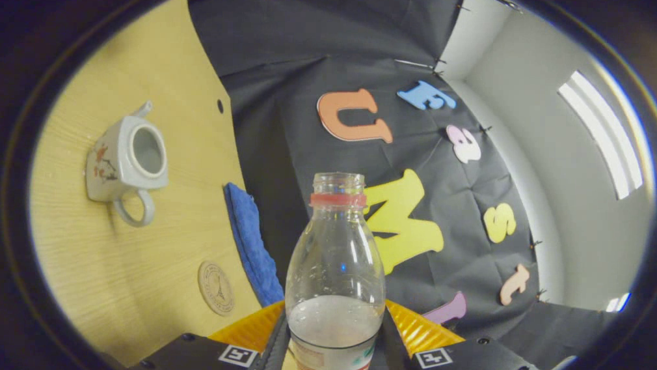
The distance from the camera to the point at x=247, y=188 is 0.725 m.
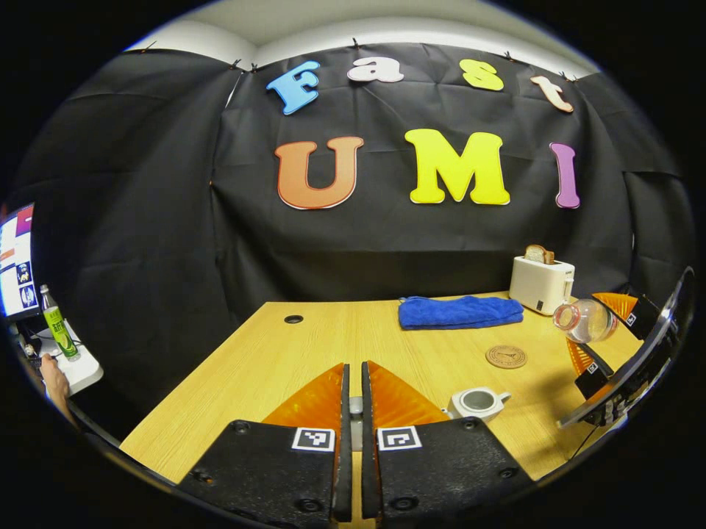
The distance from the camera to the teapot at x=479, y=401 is 0.205 m.
